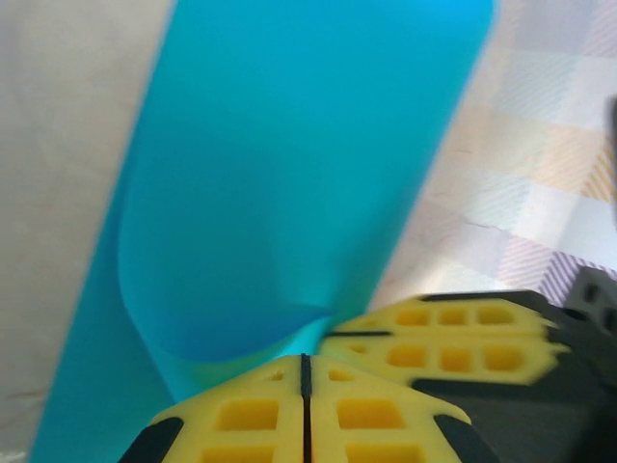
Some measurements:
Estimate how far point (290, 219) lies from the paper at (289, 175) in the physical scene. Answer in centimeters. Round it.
I get 1 centimeter.
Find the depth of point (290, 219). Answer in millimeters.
About 88 millimeters.
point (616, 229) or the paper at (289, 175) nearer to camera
The paper at (289, 175), I think.
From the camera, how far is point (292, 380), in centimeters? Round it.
That's 8 centimeters.
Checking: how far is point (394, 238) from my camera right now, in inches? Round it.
Looks like 5 inches.
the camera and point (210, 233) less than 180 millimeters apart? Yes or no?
Yes
